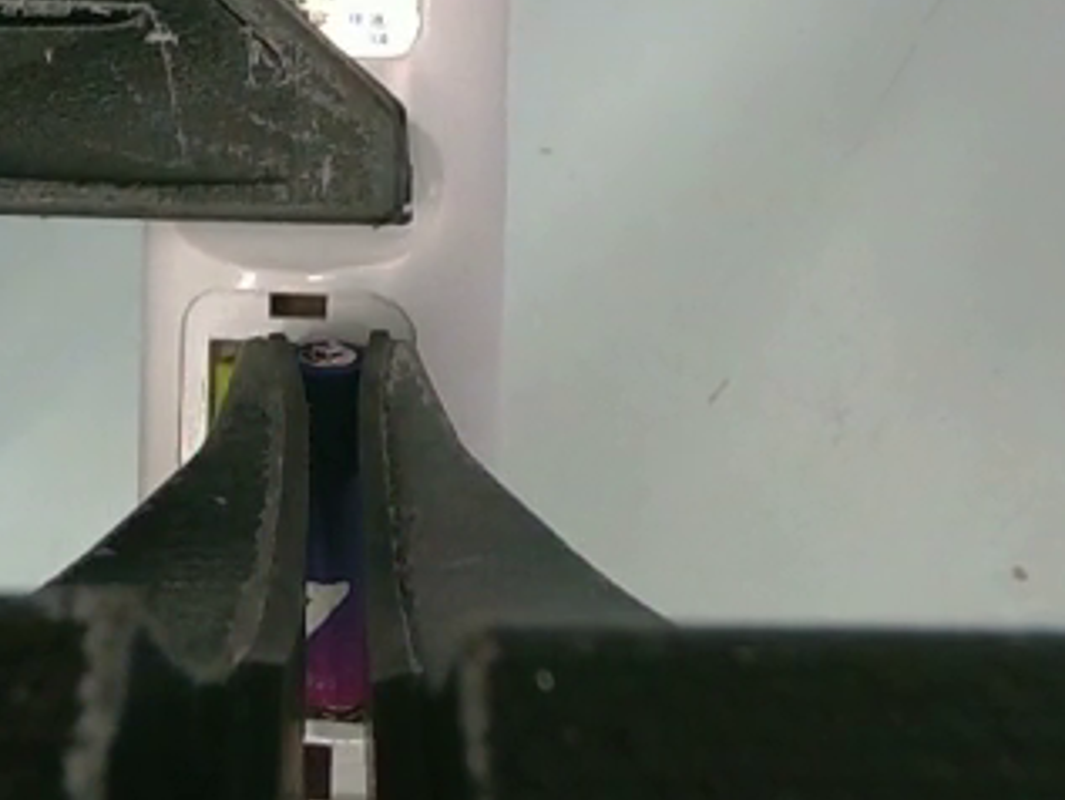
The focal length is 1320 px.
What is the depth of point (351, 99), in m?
0.143
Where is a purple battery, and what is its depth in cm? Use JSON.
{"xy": [330, 364], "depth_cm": 13.3}
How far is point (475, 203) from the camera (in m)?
0.157
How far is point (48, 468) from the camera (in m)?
0.467
